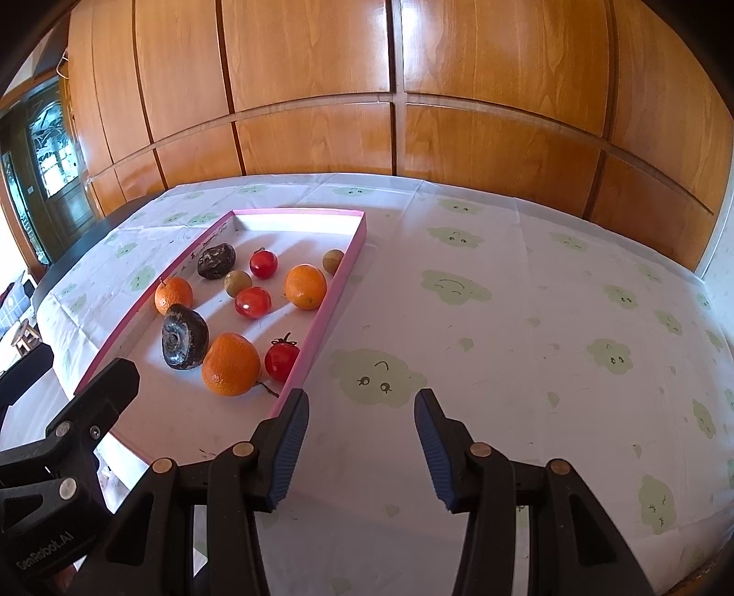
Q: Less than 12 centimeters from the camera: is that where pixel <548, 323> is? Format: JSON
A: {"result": false}
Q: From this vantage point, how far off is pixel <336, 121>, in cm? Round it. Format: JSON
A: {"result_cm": 44}
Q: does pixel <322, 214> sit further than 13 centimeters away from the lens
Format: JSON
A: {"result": true}
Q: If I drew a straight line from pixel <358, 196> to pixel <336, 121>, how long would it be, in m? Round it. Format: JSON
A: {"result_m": 0.20}
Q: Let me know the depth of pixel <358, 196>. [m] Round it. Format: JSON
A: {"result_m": 0.41}
